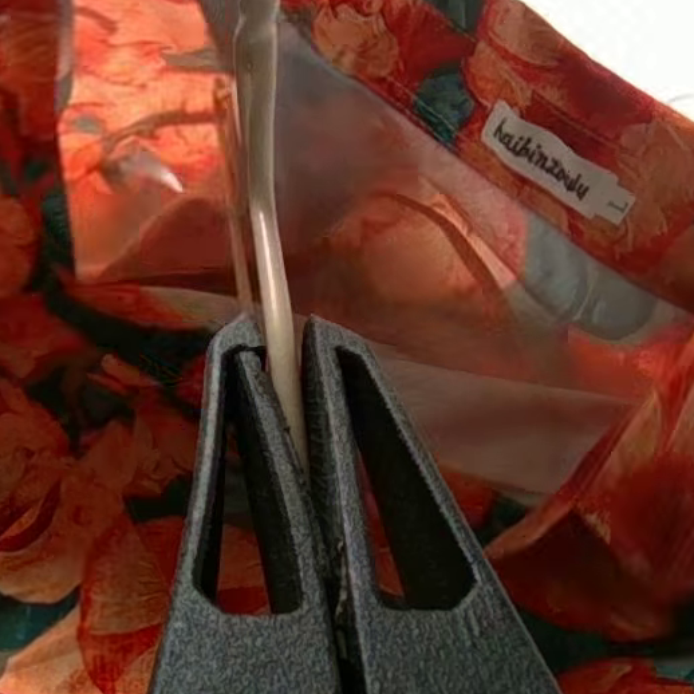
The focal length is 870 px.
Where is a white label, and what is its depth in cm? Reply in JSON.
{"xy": [584, 186], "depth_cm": 26.7}
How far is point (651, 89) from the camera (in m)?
0.448
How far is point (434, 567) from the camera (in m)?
0.091
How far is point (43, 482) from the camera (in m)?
0.370
